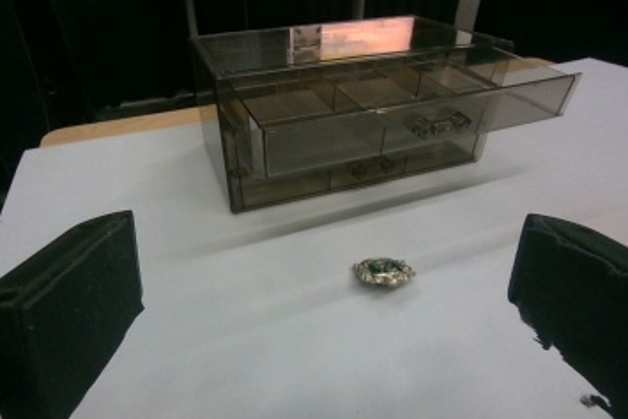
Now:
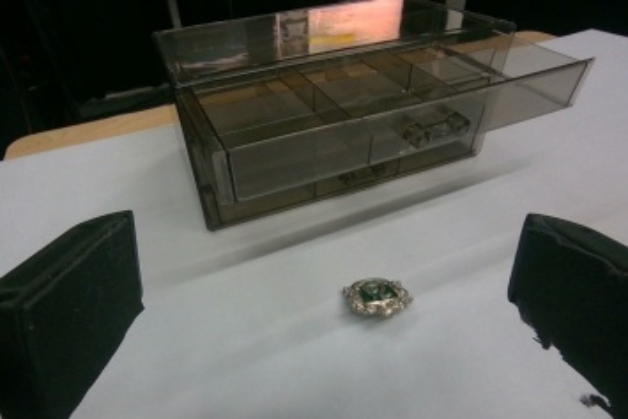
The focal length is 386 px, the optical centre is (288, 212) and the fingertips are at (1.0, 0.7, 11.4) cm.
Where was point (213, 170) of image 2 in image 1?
[248, 148]
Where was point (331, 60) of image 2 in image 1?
[350, 66]
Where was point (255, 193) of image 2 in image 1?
[283, 170]
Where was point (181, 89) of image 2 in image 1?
[219, 81]
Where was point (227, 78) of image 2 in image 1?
[259, 75]
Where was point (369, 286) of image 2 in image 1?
[377, 263]
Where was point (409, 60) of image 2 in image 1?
[418, 71]
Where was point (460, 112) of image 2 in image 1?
[462, 112]
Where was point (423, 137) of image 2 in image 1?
[429, 130]
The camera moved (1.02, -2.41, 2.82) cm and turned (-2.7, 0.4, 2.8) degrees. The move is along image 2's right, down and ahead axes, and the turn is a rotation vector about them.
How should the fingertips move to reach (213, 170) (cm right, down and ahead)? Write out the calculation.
Same point in image 1: (248, 148)
Lens distortion: small
With the camera's turn undone = (248, 148) rotated by (2.7, -0.4, -2.8) degrees = (241, 131)
Shift in y = 131 - 170 = -39 px
Pixels from centre = 131 - 212 = -81 px
Depth = (focal length * move down - pixels from centre * move ahead) / shift = (386 * (-2.41) - (-81) * 2.82) / (-39) = (-930.26 - (-228.42)) / (-39) = -701.84 / (-39) = 18.0 cm
Right of the camera = (x - centre x) * depth / focal length = (213 - 288) * 18.0 / 386 = -3.5 cm
Down from the camera = (y - centre y) * depth / focal length = (170 - 212) * 18.0 / 386 = -2.0 cm
Offset = (right, down, depth) - fingertips = (-3.5, -2.0, 18.0) - (1.0, 0.7, 11.4) = (-4.5, -2.7, 6.6) cm
Would closing now pinch that exact spot? no
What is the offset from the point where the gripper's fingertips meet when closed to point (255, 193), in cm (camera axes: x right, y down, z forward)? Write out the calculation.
Same point in image 1: (283, 170)
Lens distortion: small
With the camera's turn undone = (283, 170) rotated by (2.7, -0.4, -2.8) degrees = (278, 152)
Shift in y = 152 - 193 = -41 px
Pixels from centre = 152 - 212 = -60 px
Depth = (focal length * move down - pixels from centre * move ahead) / shift = (386 * (-2.41) - (-60) * 2.82) / (-41) = (-930.26 - (-169.2)) / (-41) = -761.06 / (-41) = 18.6 cm
Right of the camera = (x - centre x) * depth / focal length = (255 - 288) * 18.6 / 386 = -1.6 cm
Down from the camera = (y - centre y) * depth / focal length = (193 - 212) * 18.6 / 386 = -0.9 cm
Offset = (right, down, depth) - fingertips = (-1.6, -0.9, 18.6) - (1.0, 0.7, 11.4) = (-2.6, -1.6, 7.2) cm
Would closing now pinch that exact spot? no
